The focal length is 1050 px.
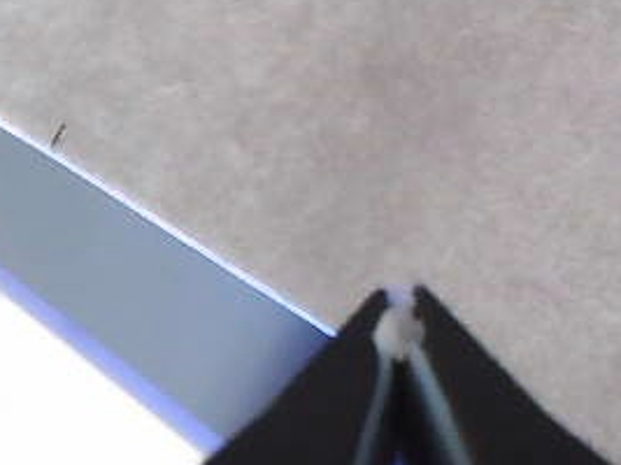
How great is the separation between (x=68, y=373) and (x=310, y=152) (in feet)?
0.379

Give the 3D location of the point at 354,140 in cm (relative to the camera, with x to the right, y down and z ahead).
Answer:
(1.4, -3.0, 33.8)

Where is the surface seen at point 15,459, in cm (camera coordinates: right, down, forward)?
(-10.0, 7.6, 38.3)

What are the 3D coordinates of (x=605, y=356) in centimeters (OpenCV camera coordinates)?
(8.2, 3.5, 29.1)

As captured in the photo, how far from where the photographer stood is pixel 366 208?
1.089 ft

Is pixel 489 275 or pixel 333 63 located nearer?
pixel 489 275

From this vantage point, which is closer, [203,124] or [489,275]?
[489,275]

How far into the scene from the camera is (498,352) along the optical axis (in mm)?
305

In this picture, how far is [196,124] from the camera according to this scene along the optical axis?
14.48 inches

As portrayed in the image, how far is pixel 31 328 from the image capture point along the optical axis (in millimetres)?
390

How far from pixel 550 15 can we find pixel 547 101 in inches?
1.09

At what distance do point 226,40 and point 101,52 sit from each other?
54 millimetres

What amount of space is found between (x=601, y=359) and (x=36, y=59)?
24.1cm

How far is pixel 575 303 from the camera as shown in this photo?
11.69 inches

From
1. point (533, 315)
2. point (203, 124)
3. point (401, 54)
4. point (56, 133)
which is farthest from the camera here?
point (56, 133)

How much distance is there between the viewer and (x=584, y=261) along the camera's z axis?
29.7 cm

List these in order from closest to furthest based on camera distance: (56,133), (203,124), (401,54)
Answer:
1. (401,54)
2. (203,124)
3. (56,133)

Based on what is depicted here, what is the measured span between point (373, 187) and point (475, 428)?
23.9 cm

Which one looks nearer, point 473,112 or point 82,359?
point 473,112

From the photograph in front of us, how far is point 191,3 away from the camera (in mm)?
377

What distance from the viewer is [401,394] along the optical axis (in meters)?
0.117

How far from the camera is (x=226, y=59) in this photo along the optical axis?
366 mm

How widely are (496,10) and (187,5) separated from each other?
0.119 m
